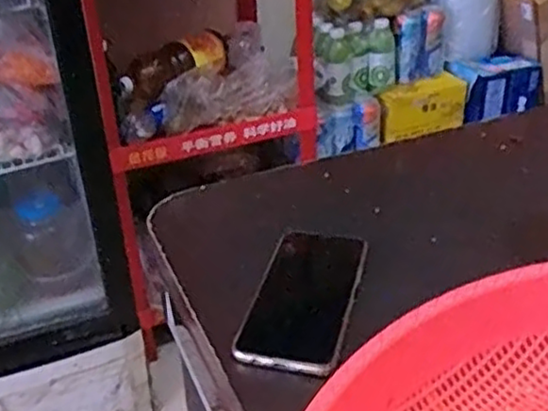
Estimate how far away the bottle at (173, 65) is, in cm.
149.3
